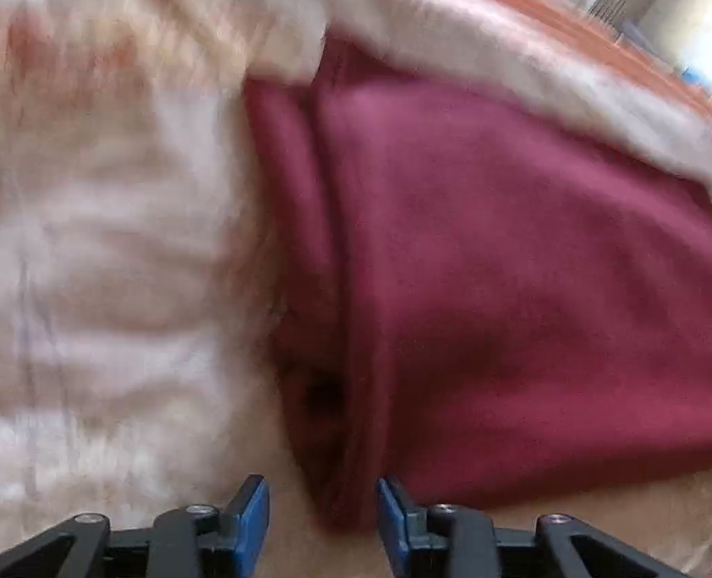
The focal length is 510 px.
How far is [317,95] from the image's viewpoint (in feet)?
0.80

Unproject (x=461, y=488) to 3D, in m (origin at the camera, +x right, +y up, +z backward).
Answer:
(0.041, -0.074, -0.176)

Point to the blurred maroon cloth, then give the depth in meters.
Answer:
(510, 301), 0.223 meters

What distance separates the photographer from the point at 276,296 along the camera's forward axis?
0.634 feet

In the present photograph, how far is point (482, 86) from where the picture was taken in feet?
1.08

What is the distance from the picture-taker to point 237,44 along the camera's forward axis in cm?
26.2

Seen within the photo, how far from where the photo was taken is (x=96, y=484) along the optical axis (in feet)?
0.41

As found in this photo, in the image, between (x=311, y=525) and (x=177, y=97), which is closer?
(x=311, y=525)

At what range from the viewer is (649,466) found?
0.716 feet

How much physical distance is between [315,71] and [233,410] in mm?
203

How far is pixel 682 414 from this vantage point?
0.801 ft

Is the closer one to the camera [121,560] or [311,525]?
[121,560]

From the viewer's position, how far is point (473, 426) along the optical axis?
0.625 ft

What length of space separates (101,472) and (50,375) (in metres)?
0.04

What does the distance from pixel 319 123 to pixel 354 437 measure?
14.8 cm

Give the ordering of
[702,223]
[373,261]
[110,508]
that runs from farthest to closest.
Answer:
[702,223]
[373,261]
[110,508]

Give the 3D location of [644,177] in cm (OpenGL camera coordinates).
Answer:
(25.0, 10.5, -37.7)

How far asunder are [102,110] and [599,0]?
2571mm
